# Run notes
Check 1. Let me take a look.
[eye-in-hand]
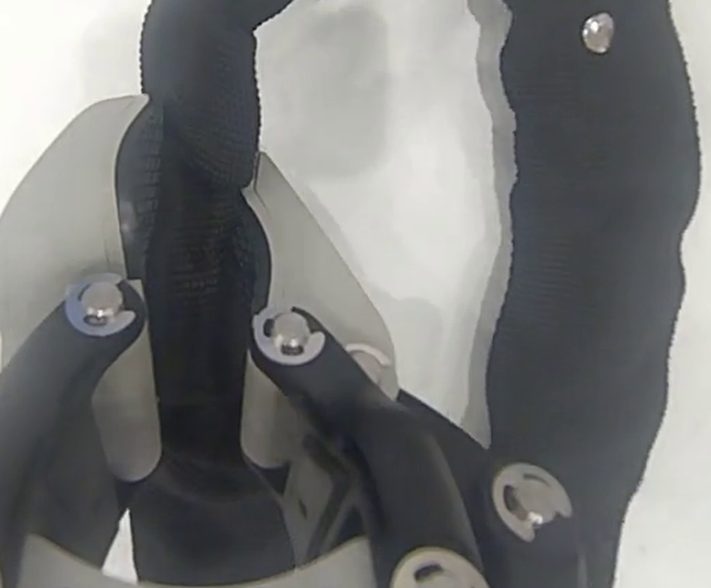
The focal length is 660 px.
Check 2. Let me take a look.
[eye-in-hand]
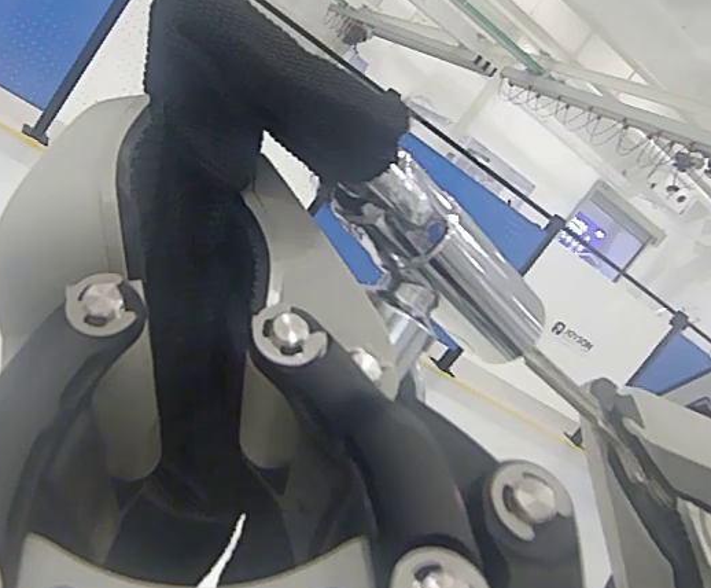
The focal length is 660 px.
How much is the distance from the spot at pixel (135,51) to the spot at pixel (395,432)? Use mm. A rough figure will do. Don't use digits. Three thousand eighty-eight millimetres.
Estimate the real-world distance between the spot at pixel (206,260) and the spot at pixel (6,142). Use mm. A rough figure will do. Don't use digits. Two thousand nine hundred thirty-four millimetres.
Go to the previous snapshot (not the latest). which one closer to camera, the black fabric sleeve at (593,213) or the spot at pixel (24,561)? The spot at pixel (24,561).
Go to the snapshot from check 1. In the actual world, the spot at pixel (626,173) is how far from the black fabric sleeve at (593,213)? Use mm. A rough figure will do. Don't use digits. Nine millimetres.
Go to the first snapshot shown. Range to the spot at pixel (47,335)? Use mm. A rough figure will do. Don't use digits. Eighty-five millimetres.
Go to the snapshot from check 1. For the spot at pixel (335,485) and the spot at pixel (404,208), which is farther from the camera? The spot at pixel (404,208).
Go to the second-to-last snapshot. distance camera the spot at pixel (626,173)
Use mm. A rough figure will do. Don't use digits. One hundred twenty-three millimetres.
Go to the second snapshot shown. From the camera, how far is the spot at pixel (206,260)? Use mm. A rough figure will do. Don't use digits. One hundred nineteen millimetres.
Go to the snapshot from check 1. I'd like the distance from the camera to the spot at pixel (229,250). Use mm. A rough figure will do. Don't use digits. One hundred fifteen millimetres.
